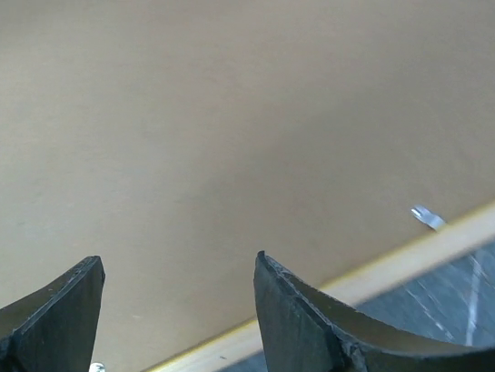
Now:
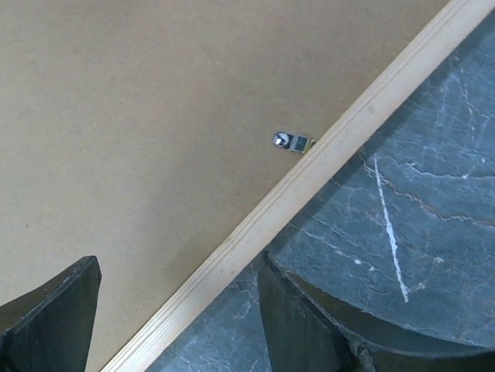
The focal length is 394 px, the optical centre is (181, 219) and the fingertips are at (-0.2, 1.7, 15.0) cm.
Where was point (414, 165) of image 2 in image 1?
out of view
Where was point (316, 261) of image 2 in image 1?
[407, 314]
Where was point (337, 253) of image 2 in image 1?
[424, 313]
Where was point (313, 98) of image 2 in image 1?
[454, 190]
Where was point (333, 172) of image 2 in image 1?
[449, 252]
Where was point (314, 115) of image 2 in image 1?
[451, 204]
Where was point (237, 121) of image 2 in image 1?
[387, 184]
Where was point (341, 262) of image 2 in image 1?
[425, 321]
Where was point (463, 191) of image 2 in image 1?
out of view
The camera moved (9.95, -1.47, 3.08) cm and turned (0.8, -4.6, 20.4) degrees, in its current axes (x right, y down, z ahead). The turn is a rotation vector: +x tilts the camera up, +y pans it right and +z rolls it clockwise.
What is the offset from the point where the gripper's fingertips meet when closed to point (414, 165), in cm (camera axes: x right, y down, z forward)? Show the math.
In image 1: out of view, so can't triangulate
Estimated depth ≈ 18.0 cm
Right of the camera ≈ 10.8 cm
Down from the camera ≈ -2.5 cm
From the fingertips = (right, down, depth) − fingertips = (10.8, -2.5, 18.0) − (-0.2, 1.7, 15.0) = (11.0, -4.2, 3.0) cm
Is that point where the fingertips would close? no
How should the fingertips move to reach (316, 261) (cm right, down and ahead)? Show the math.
In image 1: (407, 314)
Lens distortion: small
Corrected for the turn = (407, 314) rotated by (-0.8, 4.6, -20.4) degrees = (473, 230)
Parallax in x = 473 − 316 = 157 px
Pixels from centre = 473 − 181 = 292 px
Depth = (focal length × move right − pixels from centre × move ahead) / parallax = (394 × 9.95 − 292 × 3.08) / 157 = (3920.3 − 899.36) / 157 = 3020.94 / 157 = 19.2 cm
Right of the camera = (x − centre x) × depth / focal length = (316 − 181) × 19.2 / 394 = 6.6 cm
Down from the camera = (y − centre y) × depth / focal length = (261 − 219) × 19.2 / 394 = 2.0 cm
From the fingertips = (right, down, depth) − fingertips = (6.6, 2.0, 19.2) − (-0.2, 1.7, 15.0) = (6.8, 0.3, 4.2) cm
Is that point where the fingertips would close? no
